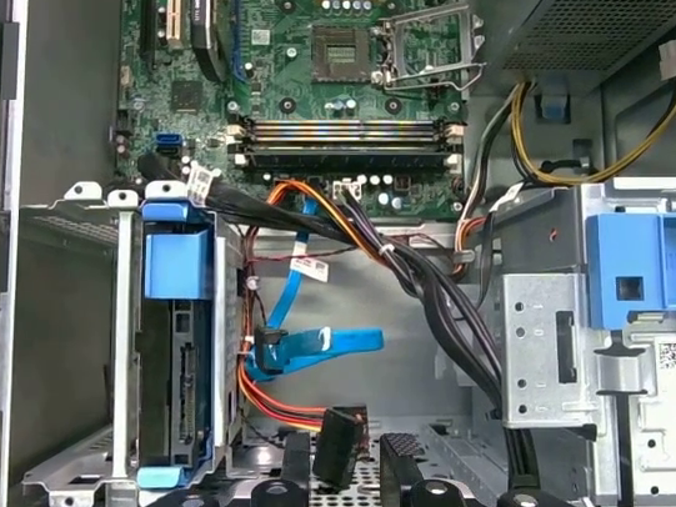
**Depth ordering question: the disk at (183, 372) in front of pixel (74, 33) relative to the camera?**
Yep.

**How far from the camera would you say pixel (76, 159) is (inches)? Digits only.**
10.7

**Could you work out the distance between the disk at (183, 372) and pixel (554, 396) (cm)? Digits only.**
14.9

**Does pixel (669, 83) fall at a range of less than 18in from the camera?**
Yep.

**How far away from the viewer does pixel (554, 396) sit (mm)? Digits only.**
197

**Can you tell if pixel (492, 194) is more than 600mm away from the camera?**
Nope.

